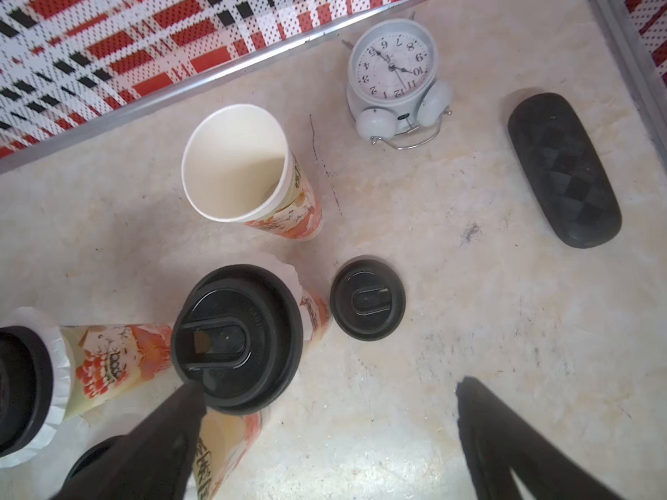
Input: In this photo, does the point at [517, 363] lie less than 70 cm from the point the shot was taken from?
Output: Yes
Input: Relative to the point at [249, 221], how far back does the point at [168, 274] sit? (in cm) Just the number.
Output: 17.8
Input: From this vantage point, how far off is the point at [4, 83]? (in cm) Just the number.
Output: 41.4
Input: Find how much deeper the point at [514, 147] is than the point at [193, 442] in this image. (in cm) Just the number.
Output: 24.1
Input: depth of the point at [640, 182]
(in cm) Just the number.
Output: 31.0
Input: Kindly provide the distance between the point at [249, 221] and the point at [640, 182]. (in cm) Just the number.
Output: 41.1
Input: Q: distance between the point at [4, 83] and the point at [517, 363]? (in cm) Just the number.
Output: 79.6
